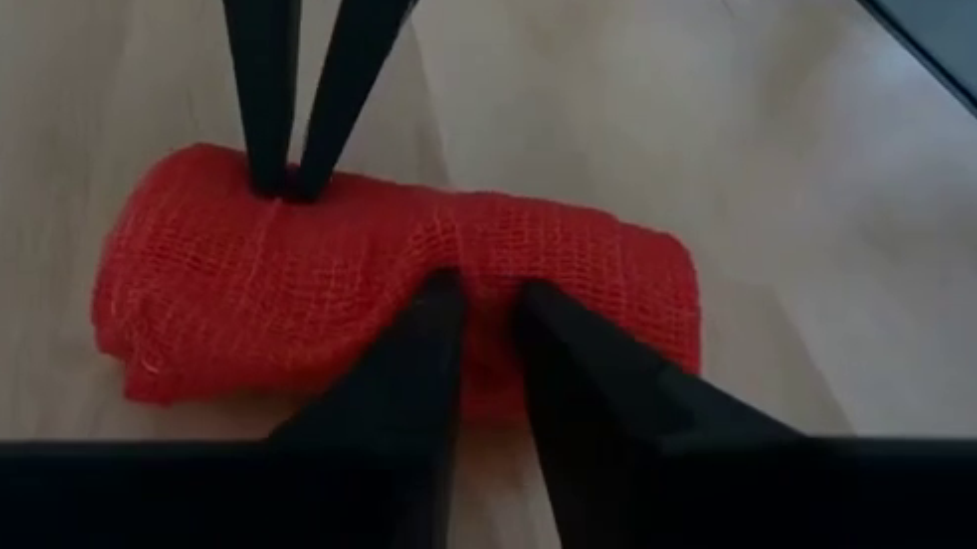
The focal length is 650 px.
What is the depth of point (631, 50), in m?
0.238
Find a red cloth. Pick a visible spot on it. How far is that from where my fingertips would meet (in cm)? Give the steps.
Where the fingertips would meet: at (491, 309), depth: about 11.0 cm
Red cloth: at (253, 287), depth: about 10.9 cm
Ahead = object depth - fingertip depth = 10.9 - 11.0 = -0.1 cm
Right of the fingertips: about -4.0 cm
Down from the fingertips: about -0.4 cm
Distance = sqrt(ahead^2 + right^2 + down^2) = sqrt((-0.1)^2 + (-4.0)^2 + (-0.4)^2) = 4.0 cm
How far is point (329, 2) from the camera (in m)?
0.210
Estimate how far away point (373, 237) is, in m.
0.115
